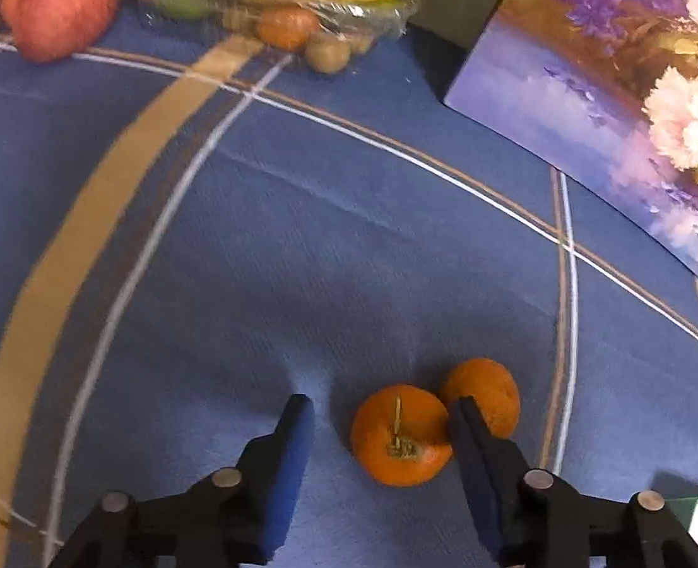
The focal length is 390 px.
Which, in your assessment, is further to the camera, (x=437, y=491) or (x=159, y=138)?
(x=159, y=138)

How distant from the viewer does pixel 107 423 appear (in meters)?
0.11

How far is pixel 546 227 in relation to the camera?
0.20 metres

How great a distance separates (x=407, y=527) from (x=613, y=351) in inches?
6.04

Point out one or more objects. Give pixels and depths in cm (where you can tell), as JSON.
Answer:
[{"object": "stemmed mandarin", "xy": [401, 436], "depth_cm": 11.3}, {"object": "flower painting", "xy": [688, 66]}, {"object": "red apple", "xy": [60, 4]}, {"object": "counter", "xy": [183, 249], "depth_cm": 14.2}]

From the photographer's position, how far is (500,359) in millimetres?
161

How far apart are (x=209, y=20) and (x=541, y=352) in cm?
27.3

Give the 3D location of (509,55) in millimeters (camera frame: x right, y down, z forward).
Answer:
(93, -139, 188)

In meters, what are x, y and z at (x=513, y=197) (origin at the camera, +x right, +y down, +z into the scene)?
(0.094, -0.051, 0.205)

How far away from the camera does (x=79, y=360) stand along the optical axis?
11.5 centimetres

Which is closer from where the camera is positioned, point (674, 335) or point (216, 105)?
point (216, 105)

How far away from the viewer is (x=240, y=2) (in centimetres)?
17.4

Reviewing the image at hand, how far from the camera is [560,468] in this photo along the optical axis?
0.488 feet

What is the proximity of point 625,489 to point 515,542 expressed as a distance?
166 millimetres

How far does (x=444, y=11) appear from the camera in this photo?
0.25 m

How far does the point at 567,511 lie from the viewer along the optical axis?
5.9 centimetres

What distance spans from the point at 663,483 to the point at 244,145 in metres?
0.31
